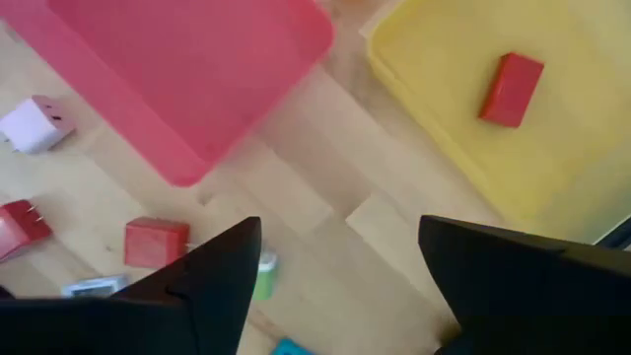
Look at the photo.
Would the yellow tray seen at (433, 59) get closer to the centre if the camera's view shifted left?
No
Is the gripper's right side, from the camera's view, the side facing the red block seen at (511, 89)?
Yes
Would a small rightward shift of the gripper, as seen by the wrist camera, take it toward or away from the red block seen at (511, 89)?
Toward
